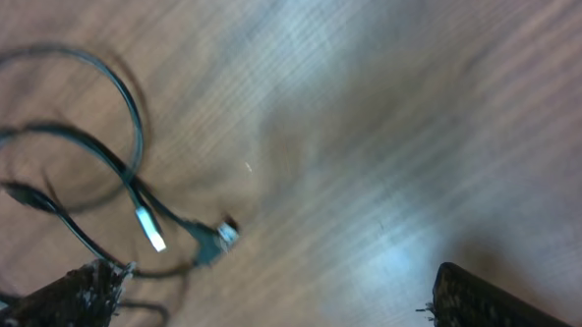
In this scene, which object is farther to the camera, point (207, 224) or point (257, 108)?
point (207, 224)

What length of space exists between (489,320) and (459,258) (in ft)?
0.49

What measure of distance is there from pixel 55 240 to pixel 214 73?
0.21m

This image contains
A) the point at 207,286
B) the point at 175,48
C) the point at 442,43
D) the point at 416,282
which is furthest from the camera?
the point at 207,286

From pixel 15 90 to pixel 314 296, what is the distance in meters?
0.27

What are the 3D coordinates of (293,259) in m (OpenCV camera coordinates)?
(0.002, 0.069, 0.228)

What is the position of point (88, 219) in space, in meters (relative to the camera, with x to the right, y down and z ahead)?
(-0.162, 0.045, 0.249)

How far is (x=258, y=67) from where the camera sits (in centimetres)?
19.0

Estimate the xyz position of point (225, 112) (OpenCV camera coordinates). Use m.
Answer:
(-0.042, -0.033, 0.202)

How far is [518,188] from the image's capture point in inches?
7.37

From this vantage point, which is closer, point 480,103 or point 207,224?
point 480,103

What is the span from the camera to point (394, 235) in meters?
0.21

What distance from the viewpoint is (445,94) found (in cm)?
17.8

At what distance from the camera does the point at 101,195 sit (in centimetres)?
23.9

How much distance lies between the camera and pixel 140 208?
0.757ft

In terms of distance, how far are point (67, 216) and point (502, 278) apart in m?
0.32

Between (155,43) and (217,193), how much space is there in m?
0.10

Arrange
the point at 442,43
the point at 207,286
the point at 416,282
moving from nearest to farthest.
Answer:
the point at 442,43, the point at 416,282, the point at 207,286

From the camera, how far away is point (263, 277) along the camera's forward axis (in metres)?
0.24

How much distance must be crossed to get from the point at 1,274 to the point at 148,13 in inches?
11.26

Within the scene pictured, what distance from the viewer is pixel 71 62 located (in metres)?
0.21

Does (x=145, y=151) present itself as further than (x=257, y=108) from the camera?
Yes

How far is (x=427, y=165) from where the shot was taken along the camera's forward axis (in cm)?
19.2
